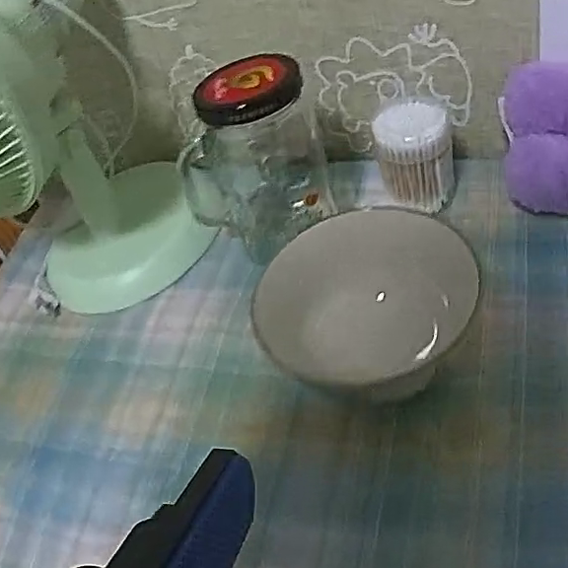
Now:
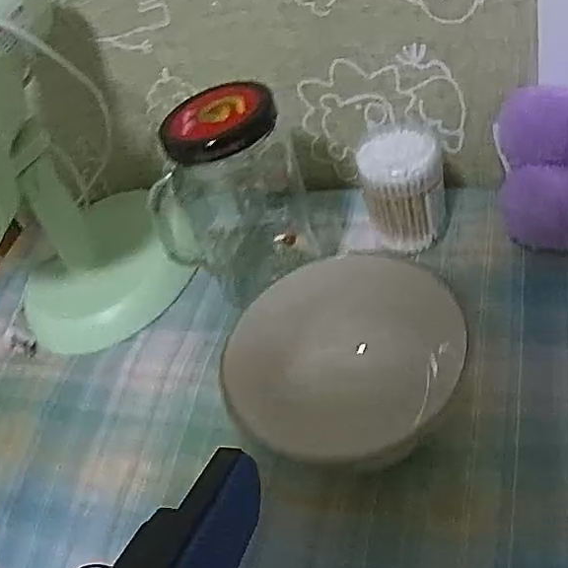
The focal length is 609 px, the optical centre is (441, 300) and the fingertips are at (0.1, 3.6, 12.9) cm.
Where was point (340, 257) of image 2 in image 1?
[362, 212]
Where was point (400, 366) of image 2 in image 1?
[416, 310]
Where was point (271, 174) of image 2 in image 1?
[293, 140]
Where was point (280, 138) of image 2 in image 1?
[303, 107]
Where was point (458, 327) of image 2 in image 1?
[471, 269]
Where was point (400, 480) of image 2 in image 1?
[415, 414]
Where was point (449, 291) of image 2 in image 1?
[463, 242]
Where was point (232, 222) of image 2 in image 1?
[254, 186]
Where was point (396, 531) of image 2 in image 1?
[412, 459]
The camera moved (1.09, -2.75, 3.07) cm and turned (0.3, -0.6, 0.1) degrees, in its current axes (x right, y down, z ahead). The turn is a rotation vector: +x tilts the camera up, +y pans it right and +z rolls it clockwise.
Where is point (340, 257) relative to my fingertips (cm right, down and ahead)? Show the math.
Match in image 1: (362, 212)
Lens distortion: small
With the camera's turn undone = (362, 212) rotated by (-0.3, 0.6, -0.1) degrees = (368, 215)
Disparity in y = 215 − 257 = -42 px
Pixels from centre = 215 − 300 = -85 px
Depth = (focal length × move down − pixels from centre × move ahead) / disparity = (609 × (-2.75) − (-85) × 3.07) / (-42) = (-1674.75 − (-260.95)) / (-42) = -1413.8 / (-42) = 33.7 cm
Right of the camera = (x − centre x) × depth / focal length = (340 − 441) × 33.7 / 609 = -5.6 cm
Down from the camera = (y − centre y) × depth / focal length = (257 − 300) × 33.7 / 609 = -2.4 cm
From the fingertips = (right, down, depth) − fingertips = (-5.6, -2.4, 33.7) − (0.1, 3.6, 12.9) = (-5.7, -6.0, 20.8) cm
Between the fingers? no
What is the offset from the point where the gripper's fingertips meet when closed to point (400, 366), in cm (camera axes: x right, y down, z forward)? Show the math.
Match in image 1: (416, 310)
Lens distortion: small
With the camera's turn undone = (416, 310) rotated by (-0.3, 0.6, -0.1) degrees = (422, 313)
Disparity in y = 313 − 366 = -53 px
Pixels from centre = 313 − 300 = 13 px
Depth = (focal length × move down − pixels from centre × move ahead) / disparity = (609 × (-2.75) − 13 × 3.07) / (-53) = (-1674.75 − 39.91) / (-53) = -1714.66 / (-53) = 32.4 cm
Right of the camera = (x − centre x) × depth / focal length = (400 − 441) × 32.4 / 609 = -2.2 cm
Down from the camera = (y − centre y) × depth / focal length = (366 − 300) × 32.4 / 609 = 3.5 cm
From the fingertips = (right, down, depth) − fingertips = (-2.2, 3.5, 32.4) − (0.1, 3.6, 12.9) = (-2.3, -0.1, 19.5) cm
Between the fingers? no
